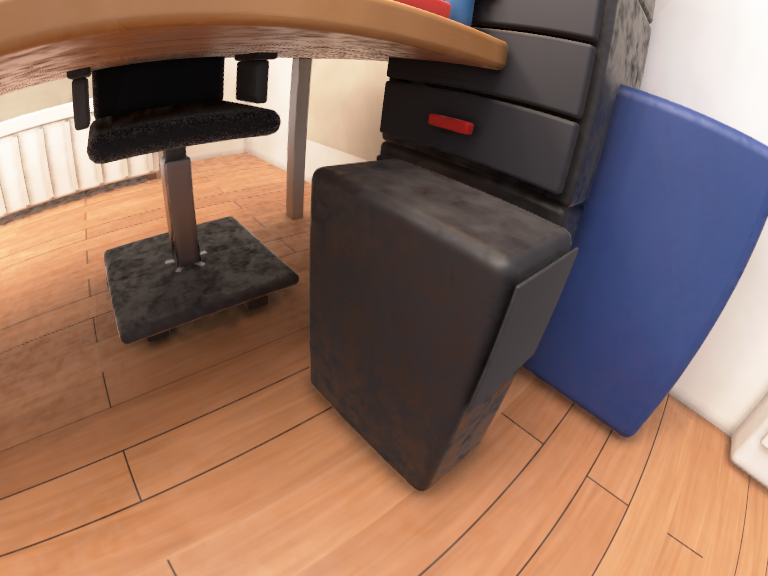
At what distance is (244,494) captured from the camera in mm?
566

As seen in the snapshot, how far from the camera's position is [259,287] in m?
0.97

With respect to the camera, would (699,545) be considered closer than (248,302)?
Yes

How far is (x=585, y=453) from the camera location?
0.71 metres

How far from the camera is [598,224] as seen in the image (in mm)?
668

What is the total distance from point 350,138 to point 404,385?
1427mm

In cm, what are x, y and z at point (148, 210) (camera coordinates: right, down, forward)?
(-116.6, -38.4, 153.5)

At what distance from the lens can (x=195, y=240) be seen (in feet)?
3.24

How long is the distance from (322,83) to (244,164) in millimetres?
896

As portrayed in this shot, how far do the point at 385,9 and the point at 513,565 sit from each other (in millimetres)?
878

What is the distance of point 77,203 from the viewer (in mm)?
1563

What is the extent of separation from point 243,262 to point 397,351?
2.366 ft

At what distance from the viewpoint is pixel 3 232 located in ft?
3.98

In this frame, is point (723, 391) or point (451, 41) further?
point (723, 391)

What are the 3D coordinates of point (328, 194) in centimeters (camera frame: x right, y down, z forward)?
(-8.3, -13.9, 53.2)

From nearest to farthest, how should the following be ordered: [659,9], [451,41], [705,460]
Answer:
1. [451,41]
2. [659,9]
3. [705,460]

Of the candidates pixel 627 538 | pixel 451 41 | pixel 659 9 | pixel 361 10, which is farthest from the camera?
pixel 659 9

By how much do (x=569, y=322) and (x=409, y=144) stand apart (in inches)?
22.38

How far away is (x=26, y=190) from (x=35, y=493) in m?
1.82

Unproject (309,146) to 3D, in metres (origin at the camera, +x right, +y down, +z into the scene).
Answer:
(-0.418, -0.794, 1.931)

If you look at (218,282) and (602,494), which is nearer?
(602,494)

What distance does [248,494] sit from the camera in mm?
568

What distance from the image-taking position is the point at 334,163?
1808 mm
